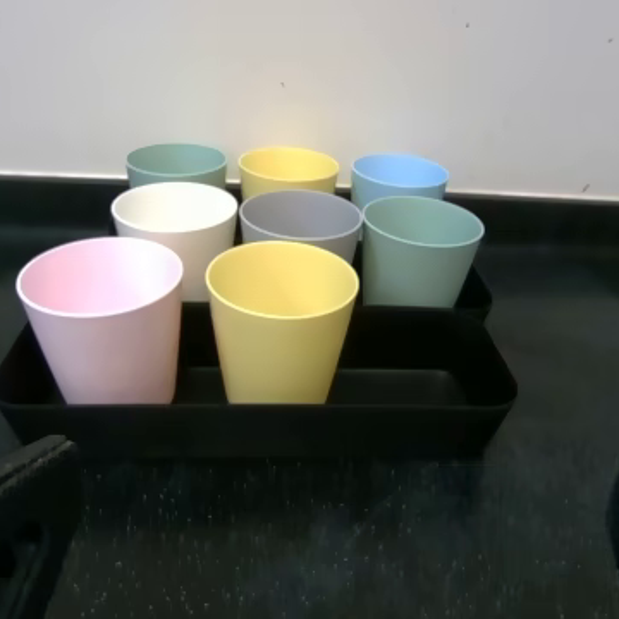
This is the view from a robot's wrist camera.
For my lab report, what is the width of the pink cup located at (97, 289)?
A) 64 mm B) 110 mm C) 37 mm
A
